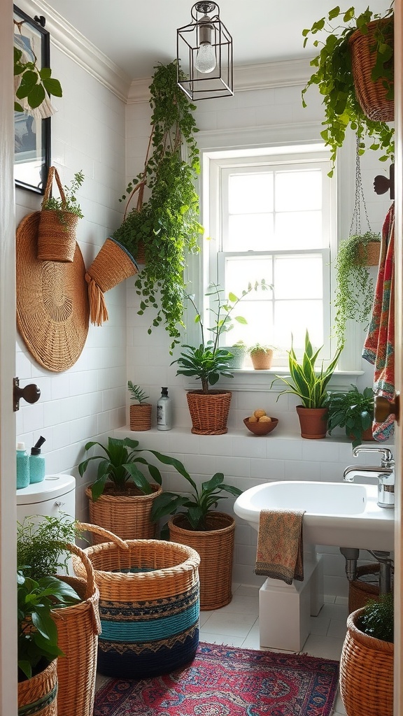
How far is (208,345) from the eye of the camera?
12.8 ft

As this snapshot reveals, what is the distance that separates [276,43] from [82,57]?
102 cm

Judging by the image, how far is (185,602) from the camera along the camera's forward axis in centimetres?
256

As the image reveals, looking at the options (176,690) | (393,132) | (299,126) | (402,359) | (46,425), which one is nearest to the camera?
(402,359)

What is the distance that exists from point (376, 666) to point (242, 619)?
1.28 metres

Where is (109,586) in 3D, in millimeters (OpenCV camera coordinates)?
(-352, 876, 2463)

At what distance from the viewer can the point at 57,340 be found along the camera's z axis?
10.1 ft

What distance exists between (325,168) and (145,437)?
6.27 feet

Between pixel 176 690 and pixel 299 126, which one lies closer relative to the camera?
pixel 176 690

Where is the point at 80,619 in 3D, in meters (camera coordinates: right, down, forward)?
(-0.39, 0.85, 2.09)

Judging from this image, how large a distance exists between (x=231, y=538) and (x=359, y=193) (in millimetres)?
2000

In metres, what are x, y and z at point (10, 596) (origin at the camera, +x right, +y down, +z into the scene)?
(-0.39, 0.49, 1.31)

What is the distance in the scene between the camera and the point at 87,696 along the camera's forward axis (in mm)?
2139

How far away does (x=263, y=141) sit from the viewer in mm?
3740

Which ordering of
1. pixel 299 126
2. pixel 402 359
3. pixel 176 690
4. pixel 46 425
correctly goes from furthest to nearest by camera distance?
pixel 299 126 > pixel 46 425 > pixel 176 690 > pixel 402 359

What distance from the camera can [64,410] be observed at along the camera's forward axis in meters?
3.22

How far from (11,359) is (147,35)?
261 centimetres

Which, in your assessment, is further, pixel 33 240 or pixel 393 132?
pixel 33 240

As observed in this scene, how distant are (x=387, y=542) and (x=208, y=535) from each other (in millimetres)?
998

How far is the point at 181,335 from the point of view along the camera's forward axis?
3.94 metres

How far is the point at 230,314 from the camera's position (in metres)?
3.98

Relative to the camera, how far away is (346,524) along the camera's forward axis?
257 centimetres

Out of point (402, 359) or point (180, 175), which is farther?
point (180, 175)
